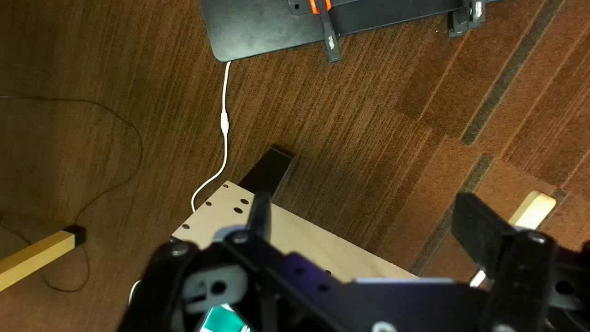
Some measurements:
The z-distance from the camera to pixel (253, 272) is 9.9 centimetres.
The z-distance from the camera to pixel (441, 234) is 147.5 centimetres.
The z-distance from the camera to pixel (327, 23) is 112.6 centimetres.
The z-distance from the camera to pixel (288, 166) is 128.7 centimetres.
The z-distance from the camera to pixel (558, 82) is 125.2 centimetres.
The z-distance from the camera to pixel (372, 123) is 138.0 centimetres.
